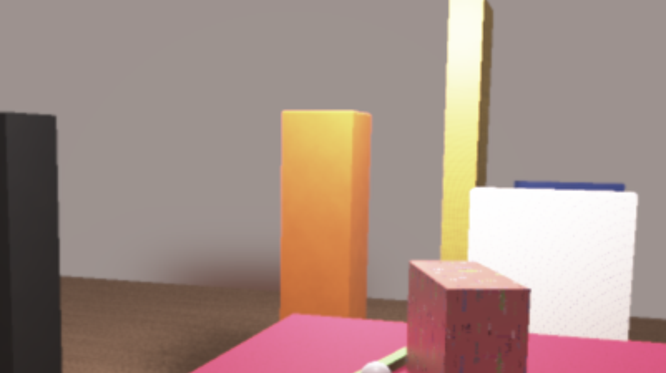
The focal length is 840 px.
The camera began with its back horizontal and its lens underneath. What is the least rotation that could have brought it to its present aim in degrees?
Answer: 87 deg
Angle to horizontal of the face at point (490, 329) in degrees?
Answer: 90 deg
